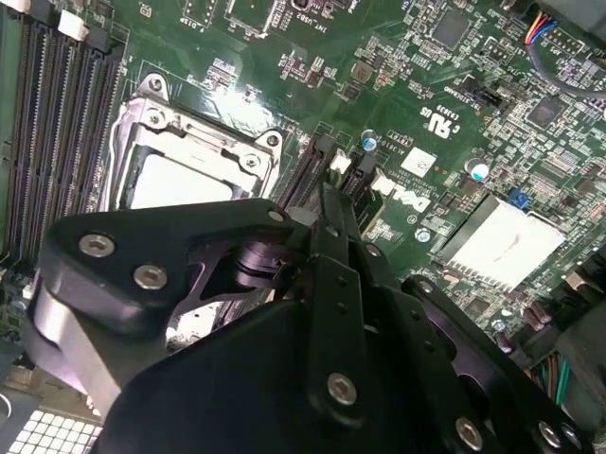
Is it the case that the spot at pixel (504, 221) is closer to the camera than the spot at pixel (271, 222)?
No.
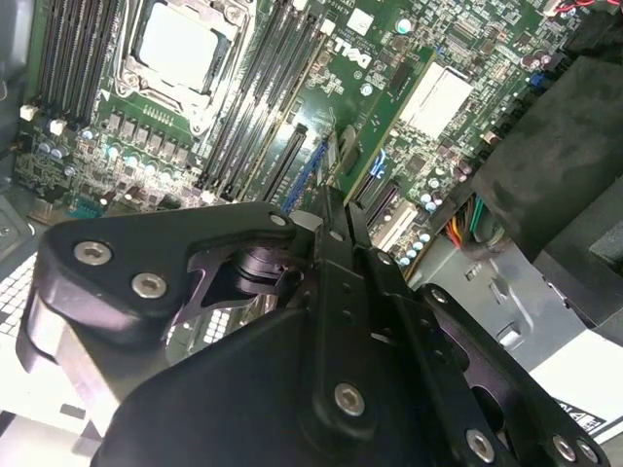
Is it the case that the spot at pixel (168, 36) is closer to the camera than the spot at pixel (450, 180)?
Yes.
